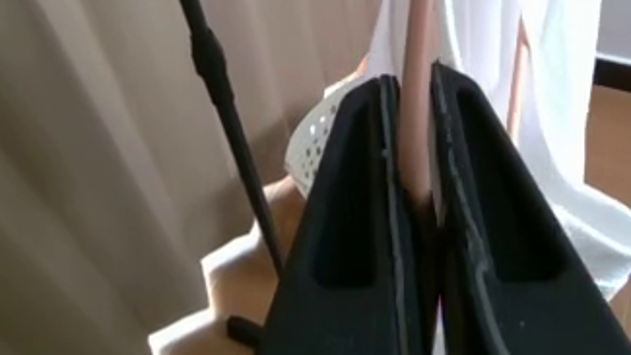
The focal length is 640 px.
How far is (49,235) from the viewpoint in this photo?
37.67 inches

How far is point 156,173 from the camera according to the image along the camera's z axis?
3.685ft

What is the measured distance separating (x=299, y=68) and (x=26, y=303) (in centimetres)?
78.5

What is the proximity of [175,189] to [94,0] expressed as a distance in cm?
42.1

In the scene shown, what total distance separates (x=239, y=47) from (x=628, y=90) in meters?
1.05

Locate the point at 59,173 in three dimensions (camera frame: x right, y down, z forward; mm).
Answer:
(-362, -8, 931)

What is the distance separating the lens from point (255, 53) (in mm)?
1274

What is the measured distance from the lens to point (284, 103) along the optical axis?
1459 millimetres

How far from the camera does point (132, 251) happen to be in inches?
44.77

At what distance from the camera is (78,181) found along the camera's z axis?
0.97 m

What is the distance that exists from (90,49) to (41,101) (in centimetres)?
9.9

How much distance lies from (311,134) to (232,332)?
440 millimetres

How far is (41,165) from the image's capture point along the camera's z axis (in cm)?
90.1

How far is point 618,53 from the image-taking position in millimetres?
1594

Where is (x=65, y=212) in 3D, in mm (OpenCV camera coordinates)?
(-368, 49, 973)

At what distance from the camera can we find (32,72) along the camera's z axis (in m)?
0.82

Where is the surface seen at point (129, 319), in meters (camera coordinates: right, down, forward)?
(-0.337, 0.254, 1.208)
